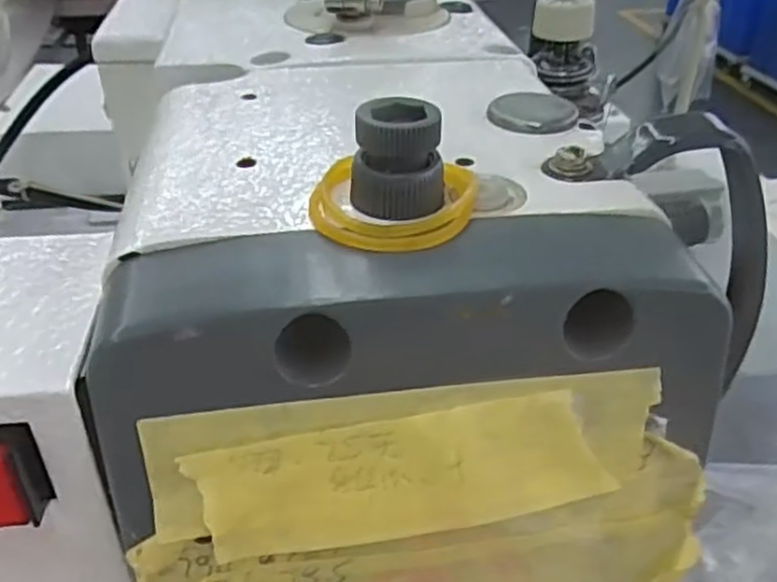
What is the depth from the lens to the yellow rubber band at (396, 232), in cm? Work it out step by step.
Edge pixels: (309, 199), (473, 212)
Physical size parallel to the image plane ≈ 3.0 cm
Size in pixels = √((473 - 309)² + (212 - 199)²) = 165 px
Focal length ≈ 740 px
Distance from the camera = focal length · physical size / size in pixels = 740 · 3.0 / 165 = 13.5 cm
